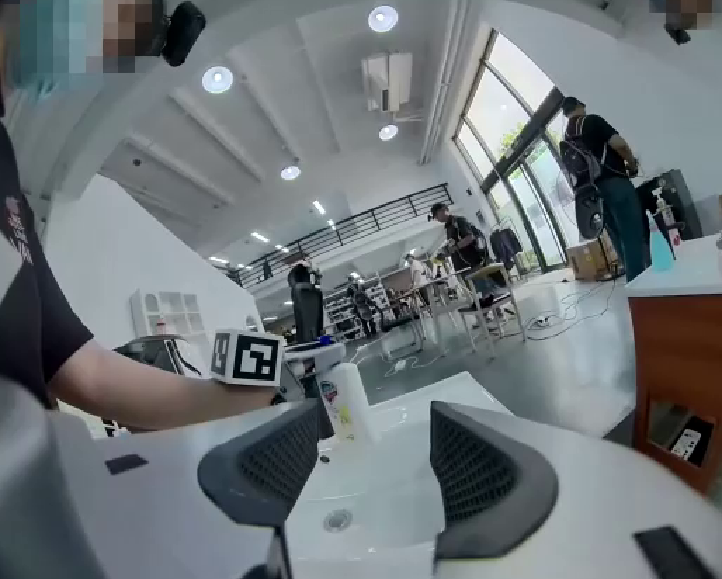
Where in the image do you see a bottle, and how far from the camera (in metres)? (344, 401), 0.32m
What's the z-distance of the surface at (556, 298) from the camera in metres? 2.00m.
